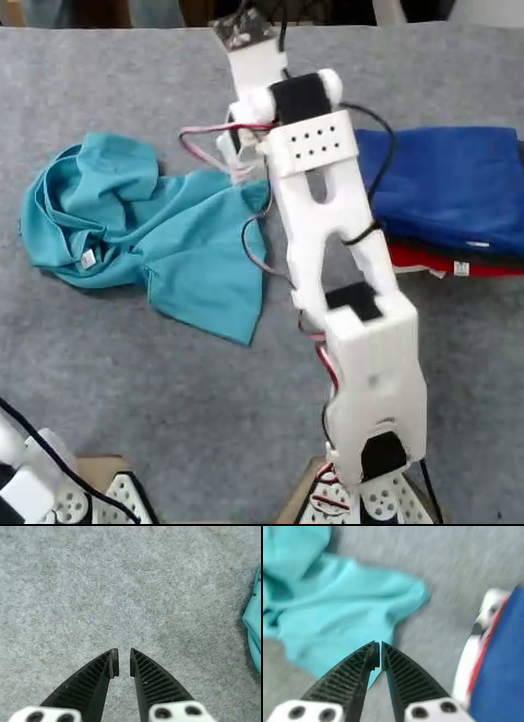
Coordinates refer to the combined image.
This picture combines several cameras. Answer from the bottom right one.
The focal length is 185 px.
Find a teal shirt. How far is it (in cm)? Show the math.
Pixel: (345, 604)
Edge pixels: (289, 659), (348, 558)
Size in pixels = √((348 − 289)² + (659 − 558)²) = 117 px
Real size ≈ 14.7 cm
Distance from the camera = focal length × real size ÷ size in pixels = 185 × 14.7 ÷ 117 = 23.2 cm
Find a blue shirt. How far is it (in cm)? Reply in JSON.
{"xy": [503, 661], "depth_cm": 16.8}
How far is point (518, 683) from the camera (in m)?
0.163
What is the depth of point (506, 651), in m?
0.170
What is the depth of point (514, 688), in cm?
16.4
